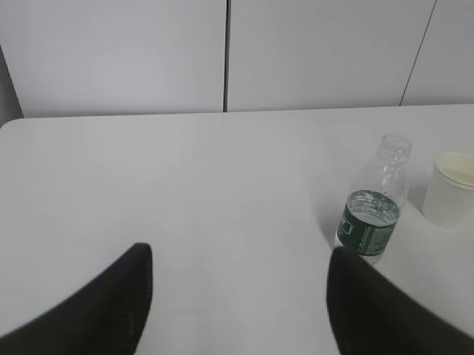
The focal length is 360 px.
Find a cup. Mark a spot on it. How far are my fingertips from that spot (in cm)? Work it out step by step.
Where the fingertips would meet: at (243, 261), depth ~ 12.0 cm
Cup: at (448, 203), depth ~ 46.0 cm
Ahead = object depth - fingertip depth = 46.0 - 12.0 = 34.0 cm
Right of the fingertips ~ 26.2 cm
Down from the fingertips ~ 1.6 cm
Distance = sqrt(ahead**2 + right**2 + down**2) = sqrt(34.0**2 + 26.2**2 + 1.6**2) = 43.0 cm
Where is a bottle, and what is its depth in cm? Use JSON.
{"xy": [378, 197], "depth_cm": 37.5}
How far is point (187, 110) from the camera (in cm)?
73.5
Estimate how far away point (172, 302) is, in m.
0.39
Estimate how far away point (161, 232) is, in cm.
46.8
